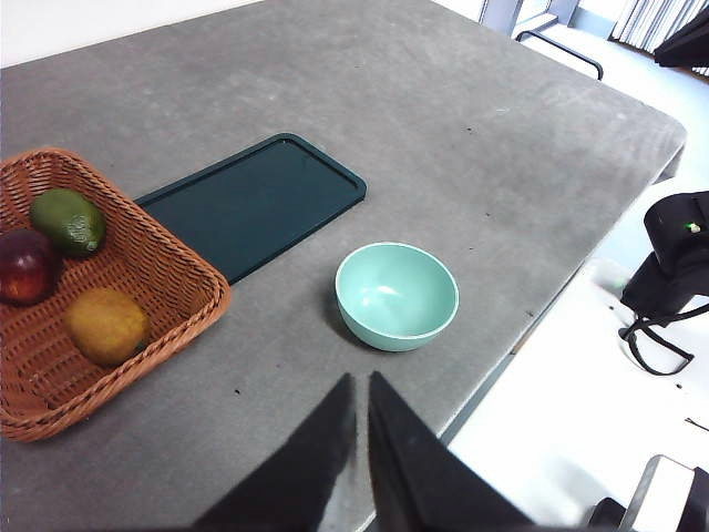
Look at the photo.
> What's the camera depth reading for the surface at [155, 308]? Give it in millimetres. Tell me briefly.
Roughly 481 millimeters from the viewpoint.
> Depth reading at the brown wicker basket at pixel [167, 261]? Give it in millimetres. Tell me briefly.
Approximately 468 millimeters.
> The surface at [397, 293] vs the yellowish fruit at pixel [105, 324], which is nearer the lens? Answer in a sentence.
The yellowish fruit at pixel [105, 324] sits closer.
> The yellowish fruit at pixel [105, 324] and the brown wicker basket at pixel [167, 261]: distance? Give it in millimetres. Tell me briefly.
approx 83 millimeters
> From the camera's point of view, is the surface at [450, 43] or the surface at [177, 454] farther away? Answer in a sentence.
I think the surface at [450, 43].
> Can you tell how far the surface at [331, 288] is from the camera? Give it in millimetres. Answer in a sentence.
Its depth is about 540 millimeters.
